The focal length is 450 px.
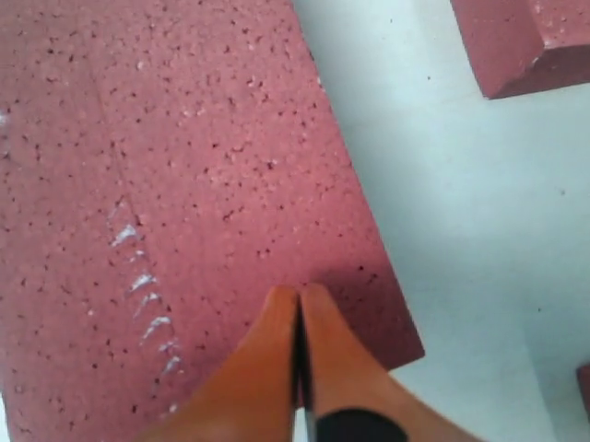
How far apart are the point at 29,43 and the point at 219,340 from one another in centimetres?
10.7

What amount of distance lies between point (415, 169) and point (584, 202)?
0.082 meters

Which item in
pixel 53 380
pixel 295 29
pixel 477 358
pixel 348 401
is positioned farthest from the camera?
pixel 477 358

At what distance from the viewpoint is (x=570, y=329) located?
0.658 ft

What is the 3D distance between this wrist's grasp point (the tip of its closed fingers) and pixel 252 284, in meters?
0.020

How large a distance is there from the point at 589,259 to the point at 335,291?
0.143 metres

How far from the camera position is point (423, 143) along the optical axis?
210mm

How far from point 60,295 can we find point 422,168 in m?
0.153

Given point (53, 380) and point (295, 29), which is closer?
point (53, 380)

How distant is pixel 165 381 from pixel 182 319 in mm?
17

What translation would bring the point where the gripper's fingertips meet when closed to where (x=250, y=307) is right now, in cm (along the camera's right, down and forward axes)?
(-1.4, -0.1, 1.1)

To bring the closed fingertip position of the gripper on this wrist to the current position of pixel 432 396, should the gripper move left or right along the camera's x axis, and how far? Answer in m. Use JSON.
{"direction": "right", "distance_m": 0.056}

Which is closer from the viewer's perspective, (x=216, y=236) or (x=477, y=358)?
(x=216, y=236)

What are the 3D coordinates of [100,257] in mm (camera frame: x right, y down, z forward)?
(-55, 16, 130)

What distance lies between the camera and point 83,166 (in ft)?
0.440

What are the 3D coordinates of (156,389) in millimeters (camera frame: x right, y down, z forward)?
(-37, 51, 124)

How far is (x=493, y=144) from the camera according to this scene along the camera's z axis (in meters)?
0.214

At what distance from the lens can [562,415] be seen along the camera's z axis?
7.58 inches

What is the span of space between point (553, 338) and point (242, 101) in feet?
0.549

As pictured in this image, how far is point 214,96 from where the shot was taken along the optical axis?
14.2 centimetres

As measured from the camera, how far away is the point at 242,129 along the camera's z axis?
5.54 inches

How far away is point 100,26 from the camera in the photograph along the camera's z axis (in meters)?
0.143

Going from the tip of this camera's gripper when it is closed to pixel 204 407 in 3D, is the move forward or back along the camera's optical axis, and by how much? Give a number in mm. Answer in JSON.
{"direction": "back", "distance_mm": 53}

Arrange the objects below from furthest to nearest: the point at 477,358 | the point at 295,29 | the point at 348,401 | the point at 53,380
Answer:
the point at 477,358 → the point at 295,29 → the point at 53,380 → the point at 348,401

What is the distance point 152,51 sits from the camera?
14.3cm

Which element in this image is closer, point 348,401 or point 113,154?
point 348,401

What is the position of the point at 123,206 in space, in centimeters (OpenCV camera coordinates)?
(-5.0, 0.2, 13.3)
